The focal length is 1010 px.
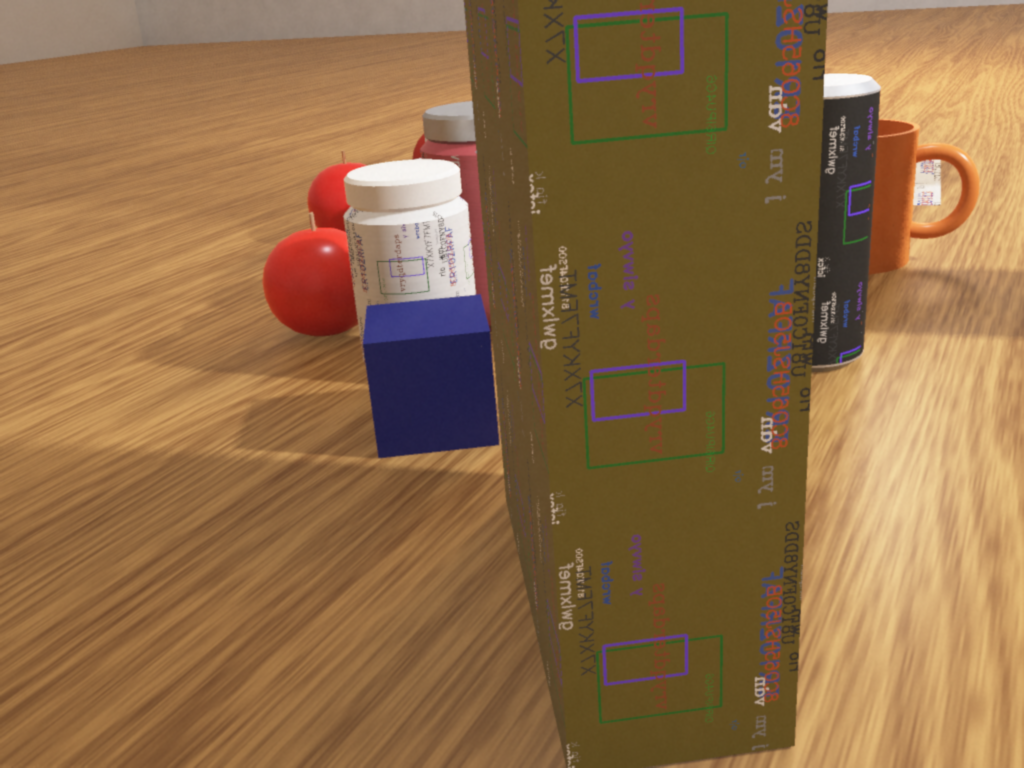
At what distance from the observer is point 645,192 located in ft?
0.659

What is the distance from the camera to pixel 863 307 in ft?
1.580

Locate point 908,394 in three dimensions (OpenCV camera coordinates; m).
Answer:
(0.180, 0.005, 0.456)

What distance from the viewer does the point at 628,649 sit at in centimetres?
24.2

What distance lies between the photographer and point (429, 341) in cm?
41.7

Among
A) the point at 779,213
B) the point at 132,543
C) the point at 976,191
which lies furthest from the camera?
the point at 976,191

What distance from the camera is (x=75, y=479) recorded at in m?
0.437

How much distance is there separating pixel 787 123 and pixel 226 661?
22.7cm

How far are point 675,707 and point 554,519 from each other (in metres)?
0.064

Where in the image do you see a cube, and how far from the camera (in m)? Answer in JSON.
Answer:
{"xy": [430, 376], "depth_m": 0.423}

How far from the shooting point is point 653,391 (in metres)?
0.217

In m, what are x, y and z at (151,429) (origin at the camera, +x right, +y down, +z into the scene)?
(-0.172, 0.022, 0.482)

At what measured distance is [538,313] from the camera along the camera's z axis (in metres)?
0.208

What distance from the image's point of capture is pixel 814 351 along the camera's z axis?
18.87 inches

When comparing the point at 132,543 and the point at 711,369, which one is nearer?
the point at 711,369

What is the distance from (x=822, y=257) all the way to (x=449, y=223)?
17.5 centimetres

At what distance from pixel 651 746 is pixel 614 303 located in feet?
0.388

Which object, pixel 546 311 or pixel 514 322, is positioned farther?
pixel 514 322
